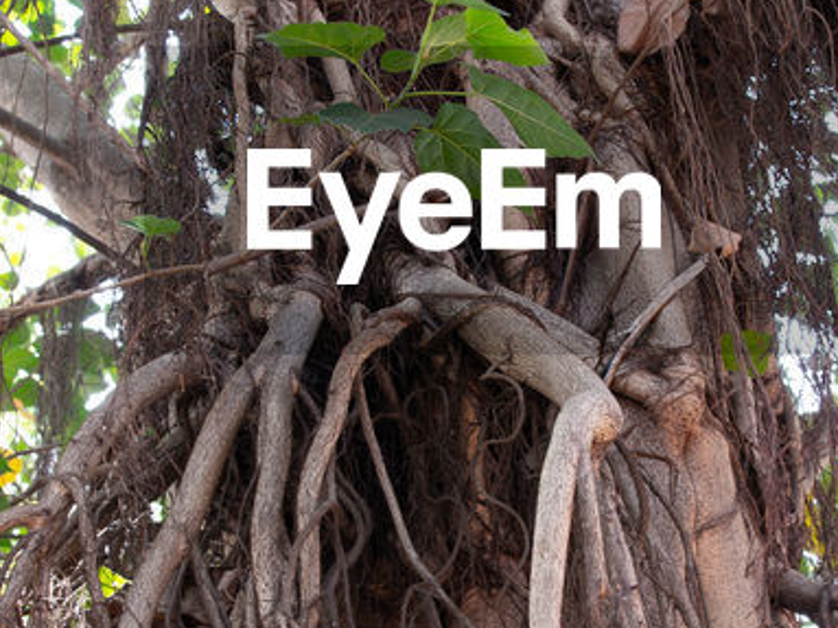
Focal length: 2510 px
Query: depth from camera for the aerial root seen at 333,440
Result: 2.45m
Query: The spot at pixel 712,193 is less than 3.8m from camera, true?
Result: Yes
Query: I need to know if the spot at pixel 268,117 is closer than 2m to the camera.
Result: No
